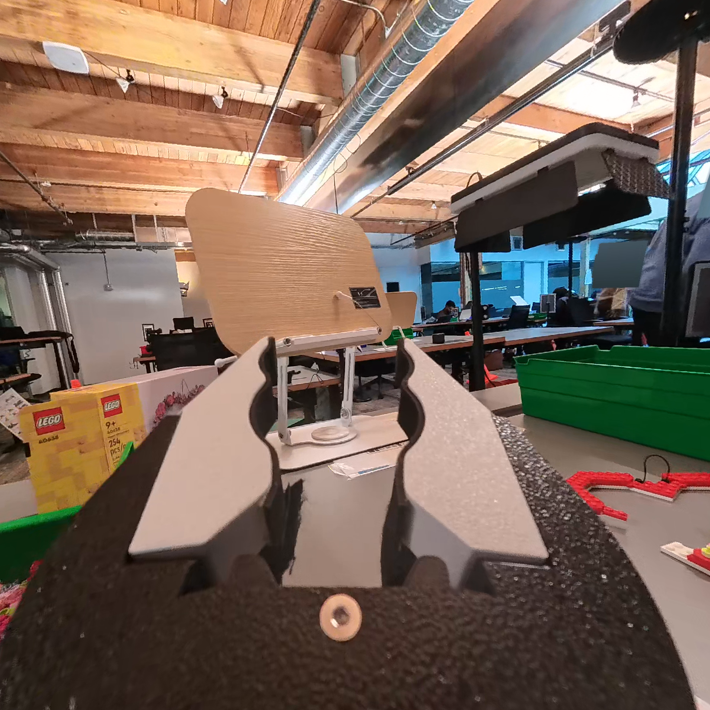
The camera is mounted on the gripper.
Which would the camera see as farther away: the spot at (x=531, y=547) or the spot at (x=7, y=467)?
1. the spot at (x=531, y=547)
2. the spot at (x=7, y=467)
2. the spot at (x=7, y=467)
Find the distance between the spot at (x=698, y=71) and the camera.
1. 3926 mm
2. 7513 mm
3. 14378 mm
1. 3926 mm
camera-to-spot at (x=282, y=397) minus camera-to-spot at (x=166, y=462)?
1. 227 mm
2. 435 mm
2. 435 mm
distance from camera to the spot at (x=510, y=559)?
1. 40 mm
2. 61 mm
2. 61 mm
Give an estimate of the distance between the spot at (x=401, y=368) and the spot at (x=282, y=397).
1. 725 mm
2. 408 mm
2. 408 mm
